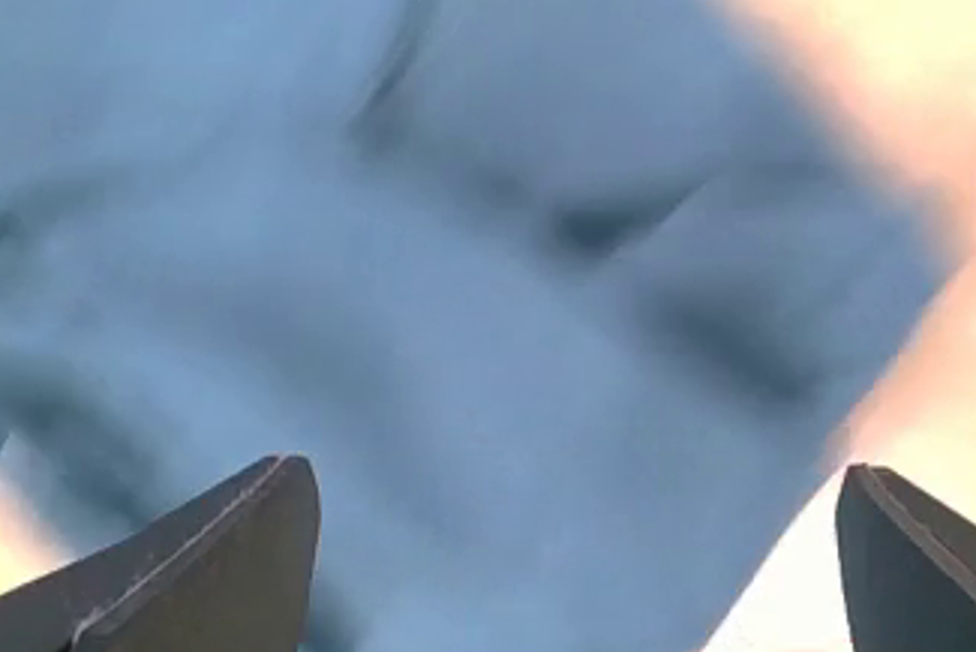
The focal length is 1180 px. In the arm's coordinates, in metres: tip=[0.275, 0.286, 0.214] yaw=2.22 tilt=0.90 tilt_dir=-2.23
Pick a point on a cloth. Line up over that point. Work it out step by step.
Cloth: at (208, 160)
Going straight down, the gripper lands at: (793, 407)
Gap right in the picture: about -0.191 m
Gap up in the picture: about 0.076 m
Picture right, in the arm's axes = (cos(yaw), sin(yaw)) = (cos(2.22), sin(2.22)) = (-0.605, 0.797)
Picture up, in the arm's axes = (-sin(yaw), cos(yaw)) = (-0.797, -0.605)
Move = gap right * picture right + gap up * picture up = -0.191 * (-0.605, 0.797) + 0.076 * (-0.797, -0.605) = (0.055, -0.198) m
Goal = tip + move = (0.275, 0.286) + (0.055, -0.198) = (0.330, 0.088) m
Length of the move = sqrt(0.055^2 + (-0.198)^2) = 0.205 m
Lined up before moving (within 0.02 m)? 0.205 >= 0.02, so no
